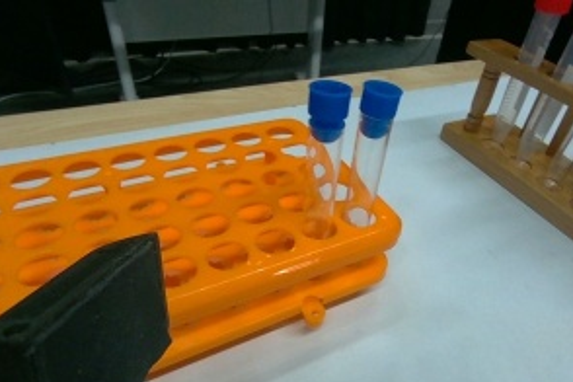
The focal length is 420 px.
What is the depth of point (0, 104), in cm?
153.1
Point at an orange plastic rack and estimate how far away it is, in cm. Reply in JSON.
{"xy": [207, 188], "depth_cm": 21.6}
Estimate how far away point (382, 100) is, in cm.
16.6
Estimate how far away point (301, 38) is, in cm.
217.9
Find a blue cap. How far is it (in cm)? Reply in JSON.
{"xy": [328, 104], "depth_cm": 15.4}
